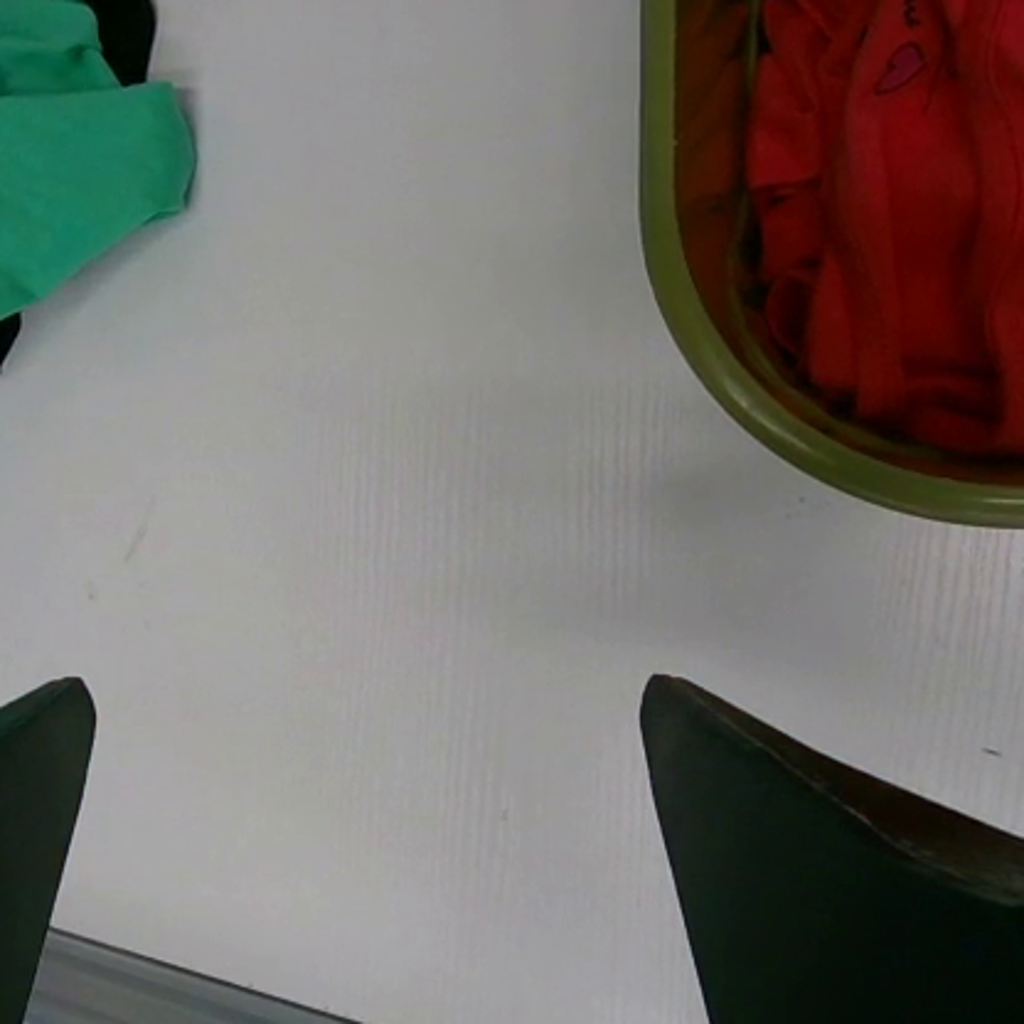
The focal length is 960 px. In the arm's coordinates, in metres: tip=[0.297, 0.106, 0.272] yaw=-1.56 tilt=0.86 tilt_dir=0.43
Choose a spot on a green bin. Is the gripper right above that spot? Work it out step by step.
Green bin: at (722, 45)
Where the gripper would land: (648, 560)
Gap right in the image: about 0.031 m
Gap up in the image: about 0.161 m
Image right, in the arm's axes = (cos(yaw), sin(yaw)) = (cos(-1.56), sin(-1.56)) = (0.011, -1.000)
Image up, in the arm's axes = (-sin(yaw), cos(yaw)) = (1.000, 0.011)
Move = gap right * image right + gap up * image up = 0.031 * (0.011, -1.000) + 0.161 * (1.000, 0.011) = (0.161, -0.029) m
Goal = tip + move = (0.297, 0.106) + (0.161, -0.029) = (0.458, 0.077) m
Length of the move = sqrt(0.161^2 + (-0.029)^2) = 0.164 m
Lined up (within 0.02 m)? 0.164 >= 0.02, so no
